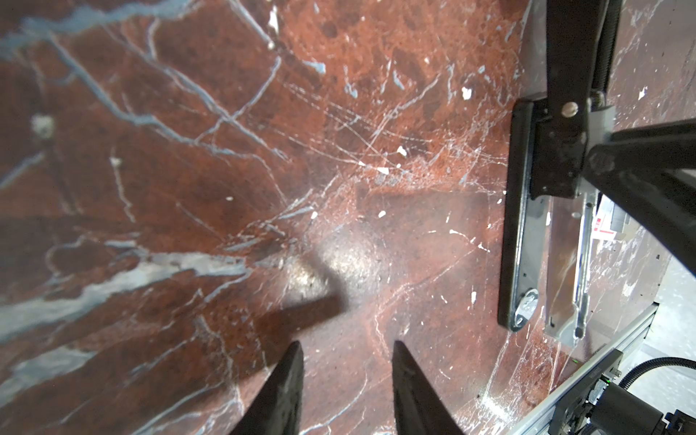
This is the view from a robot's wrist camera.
Question: Given 74mm, is point (484, 224) nearer the camera than that?
Answer: no

Question: Given 80mm, is point (426, 247) nearer the camera than that?
Answer: no

Question: Given 39mm, is point (375, 106) nearer the camera than that?
Answer: no

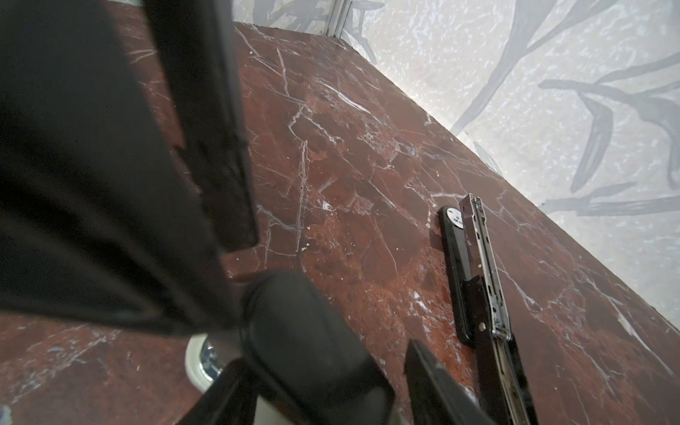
Question: Given 300mm, is point (376, 79) nearer the camera than that?
Answer: no

Question: Given 210mm, is point (562, 221) nearer the camera than that?
Answer: no

Question: Given 660mm, is point (493, 185) nearer the camera than that?
Answer: yes

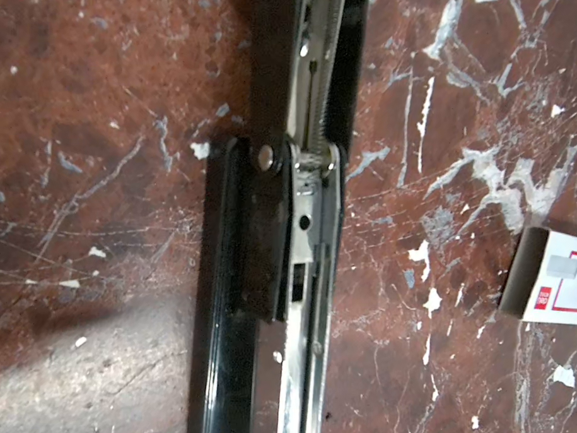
Question: Given 200mm, is point (28, 206) nearer the camera than that?
Answer: yes

Question: Given 90mm, is point (486, 157) nearer the camera than that?
Answer: no

Question: Given 400mm, is point (530, 274) nearer the camera than that?
Answer: yes

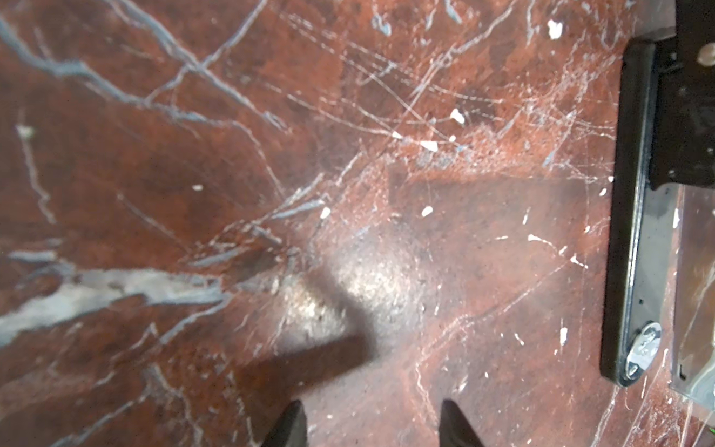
Question: Given 420mm, is point (668, 289) nearer the camera than that?
Answer: yes

Question: Given 200mm, is point (150, 446) nearer the camera than that?
Answer: yes

Question: Given 40mm, is point (83, 322) nearer the camera than that?
Answer: no

